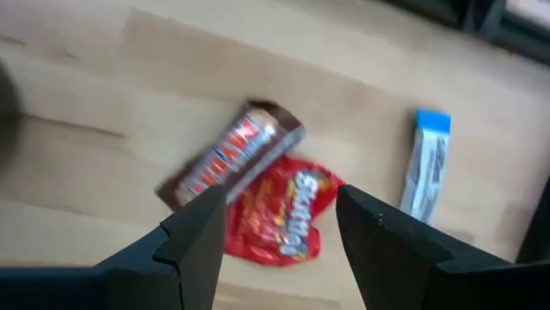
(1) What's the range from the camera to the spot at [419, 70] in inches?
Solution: 8.9
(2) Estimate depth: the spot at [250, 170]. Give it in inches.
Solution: 7.5
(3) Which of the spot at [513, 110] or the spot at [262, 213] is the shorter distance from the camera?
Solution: spot at [262, 213]
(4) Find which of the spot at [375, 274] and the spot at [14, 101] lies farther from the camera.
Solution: spot at [14, 101]
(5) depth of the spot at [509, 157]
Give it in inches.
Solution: 10.1
